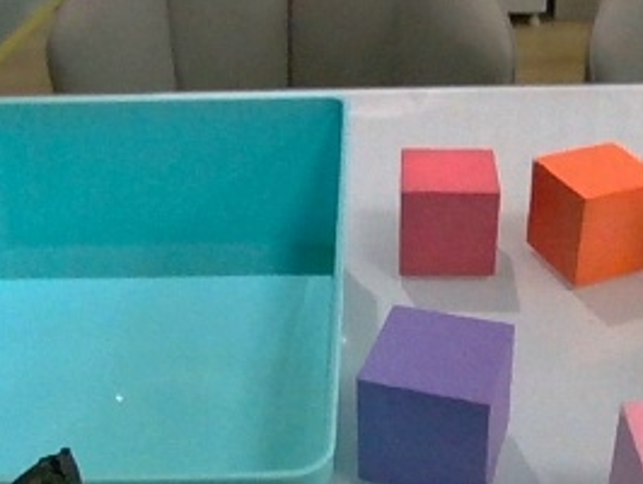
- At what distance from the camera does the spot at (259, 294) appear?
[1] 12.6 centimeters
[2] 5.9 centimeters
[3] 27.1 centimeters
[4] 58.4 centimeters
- [4]
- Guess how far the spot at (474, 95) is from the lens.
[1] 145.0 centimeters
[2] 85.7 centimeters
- [2]
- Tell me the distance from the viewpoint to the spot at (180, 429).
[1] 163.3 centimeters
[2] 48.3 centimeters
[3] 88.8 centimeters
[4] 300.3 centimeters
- [2]
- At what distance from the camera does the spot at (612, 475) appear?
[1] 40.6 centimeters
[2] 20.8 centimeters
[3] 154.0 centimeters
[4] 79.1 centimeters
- [1]
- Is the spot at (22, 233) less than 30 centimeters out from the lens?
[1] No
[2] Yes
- [1]
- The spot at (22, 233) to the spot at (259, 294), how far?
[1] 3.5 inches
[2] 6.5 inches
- [2]
